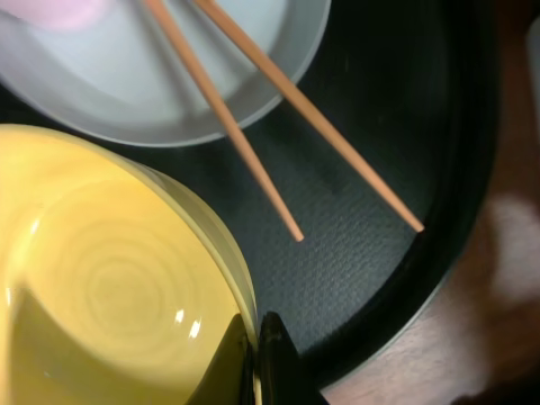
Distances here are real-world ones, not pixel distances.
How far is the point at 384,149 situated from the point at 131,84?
6.30 inches

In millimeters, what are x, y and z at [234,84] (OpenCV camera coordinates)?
(-21, -68, 211)

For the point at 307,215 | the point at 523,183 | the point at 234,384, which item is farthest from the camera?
the point at 523,183

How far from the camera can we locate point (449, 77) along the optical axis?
0.247 metres

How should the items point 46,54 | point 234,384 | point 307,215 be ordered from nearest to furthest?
point 234,384
point 46,54
point 307,215

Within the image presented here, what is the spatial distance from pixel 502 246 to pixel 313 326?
0.520 feet

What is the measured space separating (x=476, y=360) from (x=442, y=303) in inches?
2.37

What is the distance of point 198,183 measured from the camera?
214 mm

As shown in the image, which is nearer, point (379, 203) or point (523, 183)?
point (379, 203)

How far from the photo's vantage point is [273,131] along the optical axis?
0.222m

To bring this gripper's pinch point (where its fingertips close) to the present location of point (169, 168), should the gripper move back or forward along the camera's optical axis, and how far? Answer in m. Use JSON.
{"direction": "forward", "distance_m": 0.114}

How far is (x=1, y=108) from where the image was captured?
0.186m

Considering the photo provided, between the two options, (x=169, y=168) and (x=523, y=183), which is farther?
(x=523, y=183)

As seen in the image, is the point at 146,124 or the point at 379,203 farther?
the point at 379,203

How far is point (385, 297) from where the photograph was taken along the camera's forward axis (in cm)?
25.3

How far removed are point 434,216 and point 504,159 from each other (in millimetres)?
72

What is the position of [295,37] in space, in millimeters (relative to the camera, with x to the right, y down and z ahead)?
(15, -95, 212)

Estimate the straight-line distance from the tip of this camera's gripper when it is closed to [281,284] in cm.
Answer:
14.1

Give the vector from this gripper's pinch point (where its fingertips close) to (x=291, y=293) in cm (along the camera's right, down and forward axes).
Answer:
(1.7, 2.5, 14.2)

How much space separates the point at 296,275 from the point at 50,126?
0.550 ft

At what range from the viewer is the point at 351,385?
0.852ft

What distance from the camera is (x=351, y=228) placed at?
0.243m

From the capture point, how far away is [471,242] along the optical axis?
27.1 centimetres

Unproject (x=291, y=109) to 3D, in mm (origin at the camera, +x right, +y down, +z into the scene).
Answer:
(13, -57, 224)

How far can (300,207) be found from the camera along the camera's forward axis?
0.762 feet

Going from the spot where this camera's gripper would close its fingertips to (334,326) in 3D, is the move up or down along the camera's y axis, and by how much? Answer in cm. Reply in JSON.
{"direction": "down", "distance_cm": 5.0}

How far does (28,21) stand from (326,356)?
0.849ft
